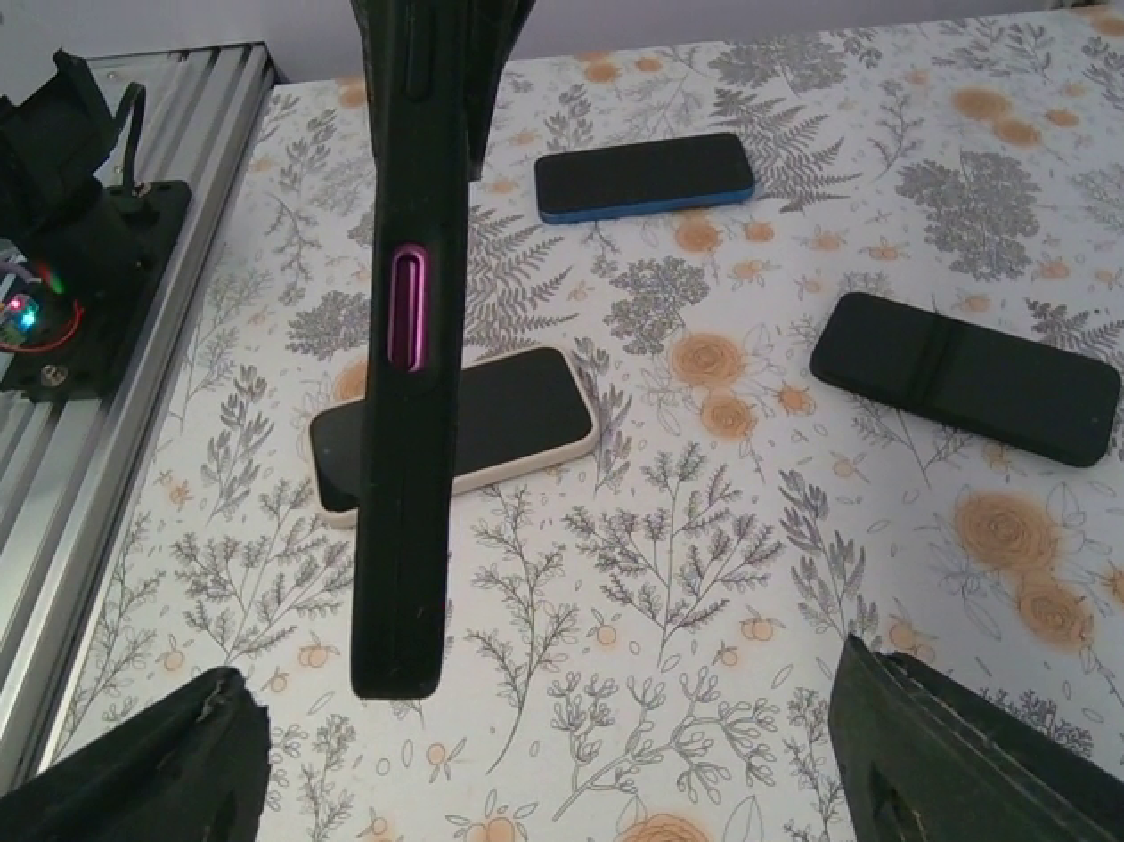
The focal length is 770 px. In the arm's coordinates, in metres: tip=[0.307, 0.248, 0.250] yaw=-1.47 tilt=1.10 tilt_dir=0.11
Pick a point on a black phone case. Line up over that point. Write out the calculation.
Black phone case: at (401, 534)
Where the gripper would land: below the image
Offset right in the image ≈ -0.020 m
Offset up in the image ≈ 0.018 m
Image right, in the arm's axes = (cos(yaw), sin(yaw)) = (cos(-1.47), sin(-1.47)) = (0.101, -0.995)
Image up, in the arm's axes = (-sin(yaw), cos(yaw)) = (0.995, 0.101)
Move = offset right · image right + offset up · image up = -0.020 · (0.101, -0.995) + 0.018 · (0.995, 0.101) = (0.016, 0.022) m
Goal = tip + move = (0.307, 0.248) + (0.016, 0.022) = (0.323, 0.270) m
Length of the move = √(0.016² + 0.022²) = 0.027 m
Lined up before the move (within 0.02 m)? 0.027 ≥ 0.02, so no
